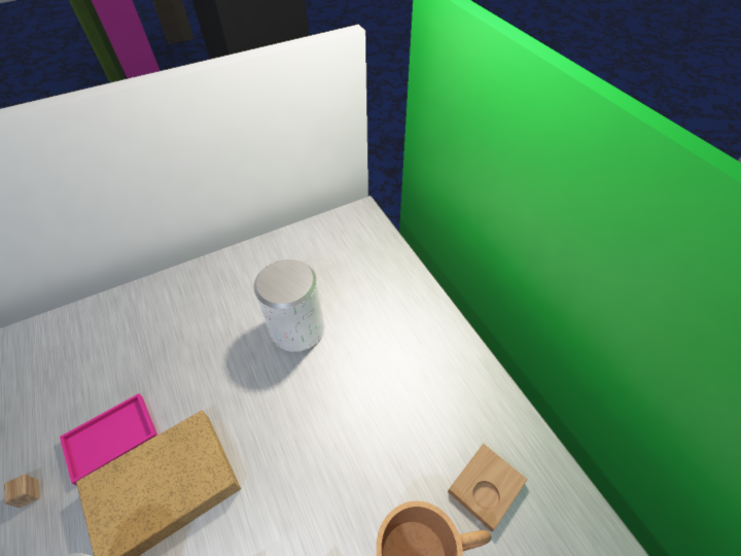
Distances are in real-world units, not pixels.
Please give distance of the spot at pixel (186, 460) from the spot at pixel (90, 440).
approx. 13.6 centimeters
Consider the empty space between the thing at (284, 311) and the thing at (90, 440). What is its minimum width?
approx. 16.8 centimeters
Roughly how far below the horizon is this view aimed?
approx. 52°
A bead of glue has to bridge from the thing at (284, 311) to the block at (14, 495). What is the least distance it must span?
approx. 29.3 centimeters
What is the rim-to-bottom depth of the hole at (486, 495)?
approx. 0.7 centimeters
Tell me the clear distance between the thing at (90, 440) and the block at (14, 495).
approx. 3.3 centimeters
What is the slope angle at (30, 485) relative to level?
approx. 89°
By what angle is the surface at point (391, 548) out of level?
approx. 0°
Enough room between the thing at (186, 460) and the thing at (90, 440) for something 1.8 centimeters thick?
no
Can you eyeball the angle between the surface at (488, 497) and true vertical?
approx. 90°
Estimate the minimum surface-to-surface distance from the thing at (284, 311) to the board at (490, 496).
approx. 23.7 centimeters
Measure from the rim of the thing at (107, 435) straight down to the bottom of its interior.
approx. 0.8 centimeters
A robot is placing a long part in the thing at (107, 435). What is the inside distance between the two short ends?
approx. 8.5 centimeters
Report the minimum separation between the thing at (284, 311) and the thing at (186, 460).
approx. 11.8 centimeters
